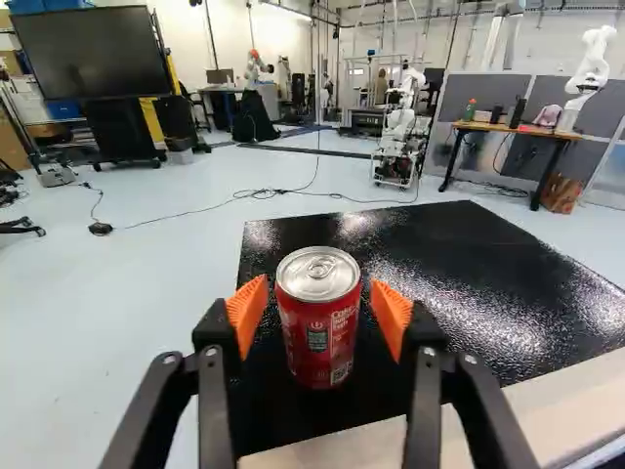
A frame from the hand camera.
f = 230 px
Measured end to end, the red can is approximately 12.1 cm.
